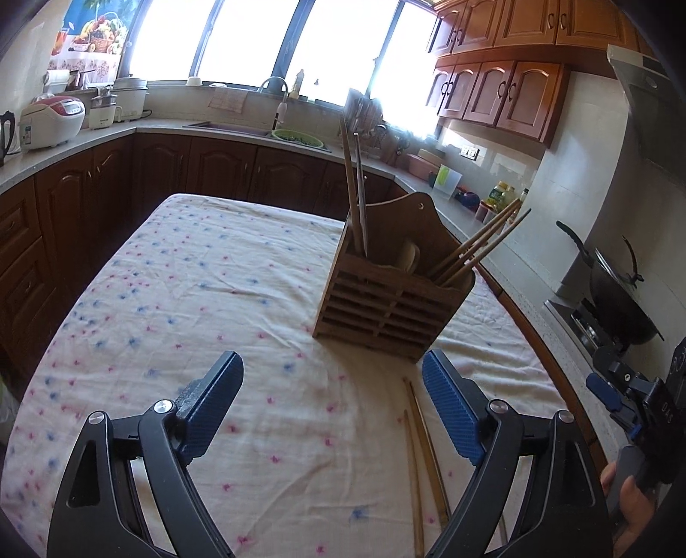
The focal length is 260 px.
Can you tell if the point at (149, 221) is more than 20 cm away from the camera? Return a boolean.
True
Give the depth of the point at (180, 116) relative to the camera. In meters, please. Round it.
1.35 m.
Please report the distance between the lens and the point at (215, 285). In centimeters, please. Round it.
32 cm.
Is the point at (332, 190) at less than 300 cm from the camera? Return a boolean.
True
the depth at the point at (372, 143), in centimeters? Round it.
151 cm.
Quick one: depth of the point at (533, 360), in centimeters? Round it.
39 cm.
